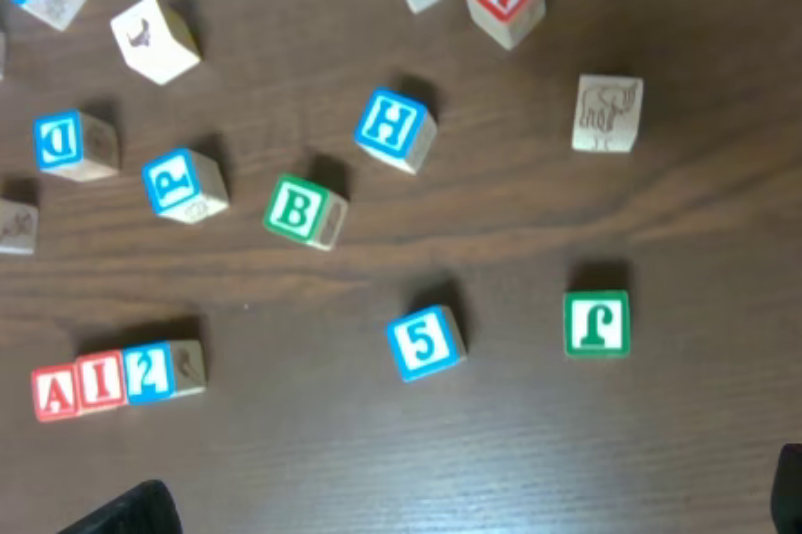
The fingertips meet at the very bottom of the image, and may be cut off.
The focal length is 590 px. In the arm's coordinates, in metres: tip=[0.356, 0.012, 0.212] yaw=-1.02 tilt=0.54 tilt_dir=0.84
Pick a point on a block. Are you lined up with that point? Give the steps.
Block: at (152, 35)
Spot straight below the gripper: (525, 399)
Error right in the picture ≈ -0.204 m
Error up in the picture ≈ 0.199 m
Picture right, in the arm's axes = (cos(yaw), sin(yaw)) = (cos(-1.02), sin(-1.02)) = (0.523, -0.852)
Picture up, in the arm's axes = (-sin(yaw), cos(yaw)) = (0.852, 0.523)
Move = error right × picture right + error up × picture up = -0.204 × (0.523, -0.852) + 0.199 × (0.852, 0.523) = (0.063, 0.278) m
Goal = tip + move = (0.356, 0.012) + (0.063, 0.278) = (0.419, 0.290) m
Distance to move = √(0.063² + 0.278²) = 0.285 m
Lined up (within 0.02 m)? 0.285 ≥ 0.02, so no
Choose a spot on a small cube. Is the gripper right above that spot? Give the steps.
Small cube: at (611, 95)
Spot straight below the gripper: (525, 399)
Error right in the picture ≈ 0.043 m
Error up in the picture ≈ 0.148 m
Picture right, in the arm's axes = (cos(yaw), sin(yaw)) = (cos(-1.02), sin(-1.02)) = (0.523, -0.852)
Picture up, in the arm's axes = (-sin(yaw), cos(yaw)) = (0.852, 0.523)
Move = error right × picture right + error up × picture up = 0.043 × (0.523, -0.852) + 0.148 × (0.852, 0.523) = (0.149, 0.041) m
Goal = tip + move = (0.356, 0.012) + (0.149, 0.041) = (0.505, 0.053) m
Distance to move = √(0.149² + 0.041²) = 0.155 m
Lined up (within 0.02 m)? 0.155 ≥ 0.02, so no
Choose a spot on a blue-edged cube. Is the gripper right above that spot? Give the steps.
Blue-edged cube: at (397, 125)
Spot straight below the gripper: (525, 399)
Error right in the picture ≈ -0.062 m
Error up in the picture ≈ 0.139 m
Picture right, in the arm's axes = (cos(yaw), sin(yaw)) = (cos(-1.02), sin(-1.02)) = (0.523, -0.852)
Picture up, in the arm's axes = (-sin(yaw), cos(yaw)) = (0.852, 0.523)
Move = error right × picture right + error up × picture up = -0.062 × (0.523, -0.852) + 0.139 × (0.852, 0.523) = (0.086, 0.126) m
Goal = tip + move = (0.356, 0.012) + (0.086, 0.126) = (0.442, 0.138) m
Distance to move = √(0.086² + 0.126²) = 0.153 m
Lined up (within 0.02 m)? 0.153 ≥ 0.02, so no
